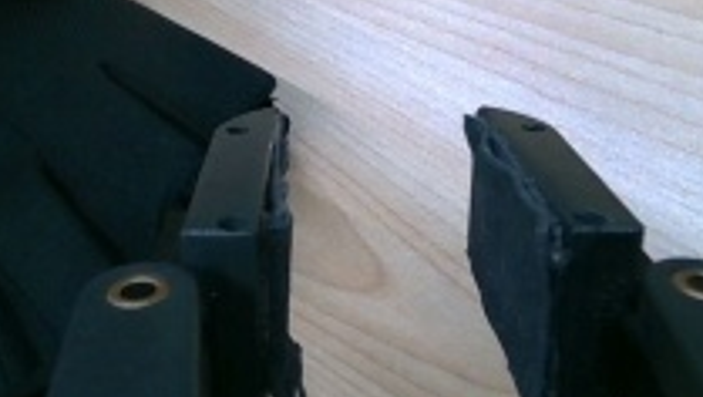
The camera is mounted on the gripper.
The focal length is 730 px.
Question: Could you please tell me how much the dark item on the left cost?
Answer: I'm sorry, but I can't tell its price from a photo.

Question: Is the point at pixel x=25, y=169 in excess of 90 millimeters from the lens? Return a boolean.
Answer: True

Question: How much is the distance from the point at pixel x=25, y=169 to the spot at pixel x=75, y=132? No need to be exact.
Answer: Best guess: 17 millimeters.

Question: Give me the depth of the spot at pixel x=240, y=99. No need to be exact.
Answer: About 179 millimeters from the camera.

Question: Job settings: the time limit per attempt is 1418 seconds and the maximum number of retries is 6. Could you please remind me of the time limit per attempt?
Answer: 1418 seconds

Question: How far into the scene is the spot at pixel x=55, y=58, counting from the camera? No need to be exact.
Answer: It's roughly 203 millimeters from the lens.

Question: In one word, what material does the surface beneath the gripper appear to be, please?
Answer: Wood

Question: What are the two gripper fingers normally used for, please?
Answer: Grasping and holding objects

